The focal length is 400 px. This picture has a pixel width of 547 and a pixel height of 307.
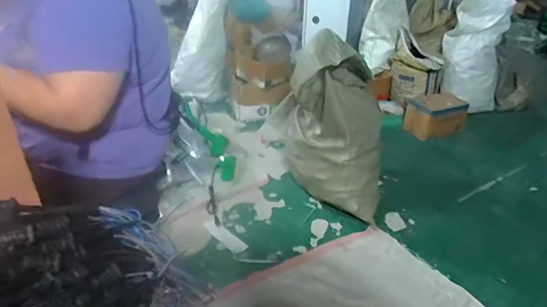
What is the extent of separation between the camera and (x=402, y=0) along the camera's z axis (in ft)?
8.333

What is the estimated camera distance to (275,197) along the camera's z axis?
6.213ft

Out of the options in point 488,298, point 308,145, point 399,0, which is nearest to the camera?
point 488,298

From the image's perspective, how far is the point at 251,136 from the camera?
2.274m

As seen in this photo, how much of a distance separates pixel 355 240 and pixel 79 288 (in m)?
1.397

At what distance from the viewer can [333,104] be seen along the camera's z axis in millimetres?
1567

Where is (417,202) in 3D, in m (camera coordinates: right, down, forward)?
(0.714, 0.244, 1.936)

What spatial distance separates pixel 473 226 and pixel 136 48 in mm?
1727

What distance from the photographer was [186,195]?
6.183 ft

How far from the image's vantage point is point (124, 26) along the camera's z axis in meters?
0.833

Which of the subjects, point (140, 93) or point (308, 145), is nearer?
point (140, 93)

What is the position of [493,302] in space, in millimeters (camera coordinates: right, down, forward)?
(813, 551, 1422)

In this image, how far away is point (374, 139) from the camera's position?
5.623 ft

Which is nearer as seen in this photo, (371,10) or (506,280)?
(506,280)

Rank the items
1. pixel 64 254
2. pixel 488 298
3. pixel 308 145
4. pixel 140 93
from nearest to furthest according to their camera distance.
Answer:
pixel 64 254 < pixel 140 93 < pixel 488 298 < pixel 308 145

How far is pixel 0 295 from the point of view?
1.131 feet

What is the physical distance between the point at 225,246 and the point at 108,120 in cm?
83.7

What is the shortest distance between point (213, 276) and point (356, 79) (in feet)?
3.334

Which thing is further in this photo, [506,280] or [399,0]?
[399,0]

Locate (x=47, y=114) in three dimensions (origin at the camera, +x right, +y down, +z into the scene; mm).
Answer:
(-403, -69, 748)

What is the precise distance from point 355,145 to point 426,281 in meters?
0.601

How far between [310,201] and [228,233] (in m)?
0.417

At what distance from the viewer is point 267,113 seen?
252.3 centimetres
